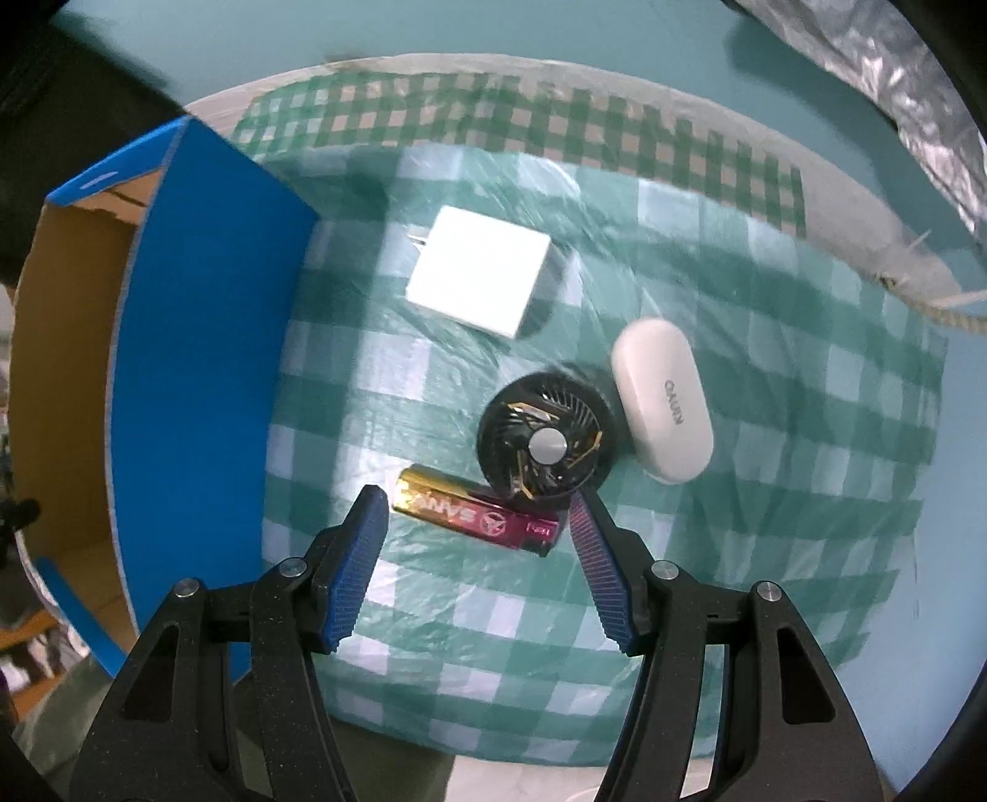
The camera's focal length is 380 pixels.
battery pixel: x=479, y=516
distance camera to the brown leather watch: Brown leather watch not found.
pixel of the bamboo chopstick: Not in this picture.
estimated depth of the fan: 15.0 cm.
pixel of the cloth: x=772, y=494
